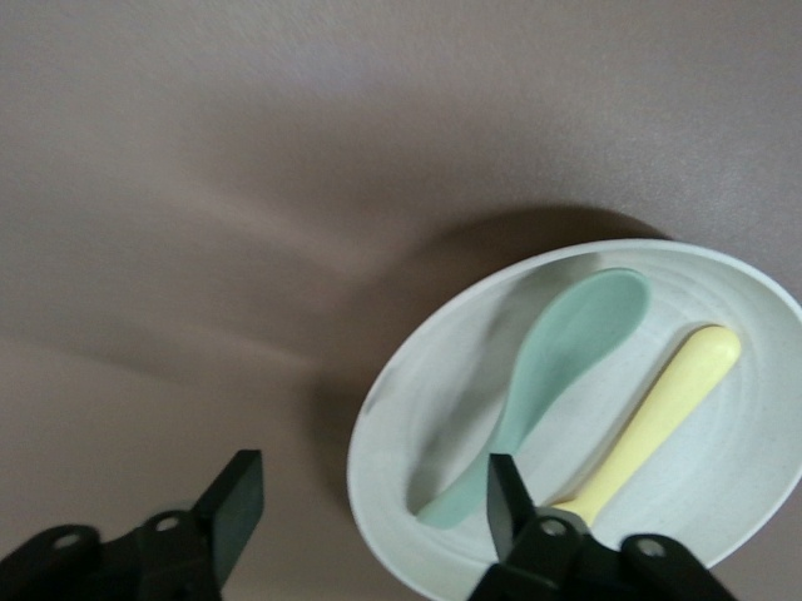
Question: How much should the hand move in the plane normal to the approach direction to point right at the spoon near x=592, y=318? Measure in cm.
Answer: right by 8.2 cm / up by 5.5 cm

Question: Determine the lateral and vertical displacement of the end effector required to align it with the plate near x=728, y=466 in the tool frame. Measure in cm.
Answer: right by 17.0 cm / down by 2.3 cm

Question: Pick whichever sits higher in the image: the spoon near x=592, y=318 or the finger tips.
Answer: the spoon near x=592, y=318

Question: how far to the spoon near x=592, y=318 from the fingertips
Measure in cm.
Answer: ~10.2 cm

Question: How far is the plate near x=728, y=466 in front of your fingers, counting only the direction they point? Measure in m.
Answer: ~0.071 m

